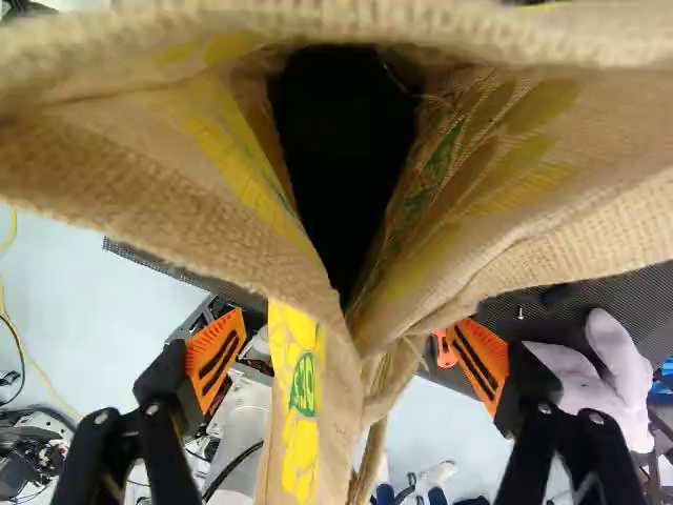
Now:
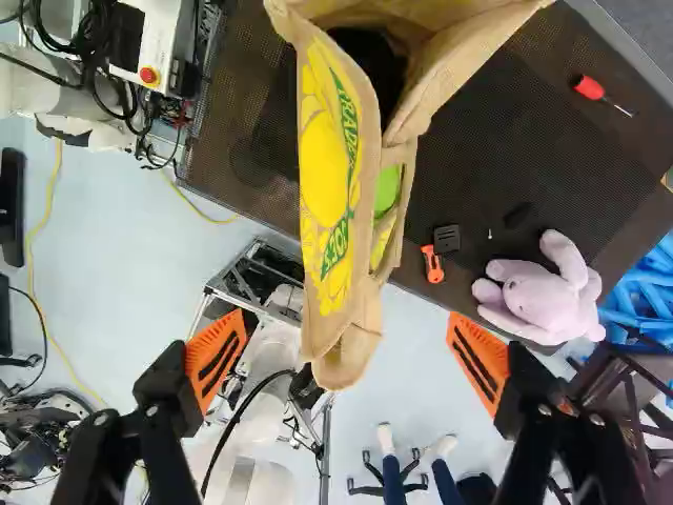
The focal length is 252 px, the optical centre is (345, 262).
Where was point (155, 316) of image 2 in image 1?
[133, 339]
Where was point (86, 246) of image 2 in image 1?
[56, 266]
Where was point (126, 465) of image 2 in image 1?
on the gripper
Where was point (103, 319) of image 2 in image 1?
[79, 340]
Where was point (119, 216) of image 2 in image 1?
[89, 235]
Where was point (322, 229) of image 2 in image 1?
[292, 341]
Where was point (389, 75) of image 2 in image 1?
[397, 129]
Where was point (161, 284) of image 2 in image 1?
[139, 307]
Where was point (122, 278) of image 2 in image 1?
[96, 300]
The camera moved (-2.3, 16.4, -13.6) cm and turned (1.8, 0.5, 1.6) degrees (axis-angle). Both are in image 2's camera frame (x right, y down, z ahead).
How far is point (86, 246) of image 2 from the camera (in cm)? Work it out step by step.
Same point in image 1: (56, 266)
Lens distortion: too large to triangulate
Depth by eye ~ 120.3 cm
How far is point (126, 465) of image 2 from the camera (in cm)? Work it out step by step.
Same point in image 1: it moves with the camera, so can't triangulate
Depth by eye ~ 10.5 cm
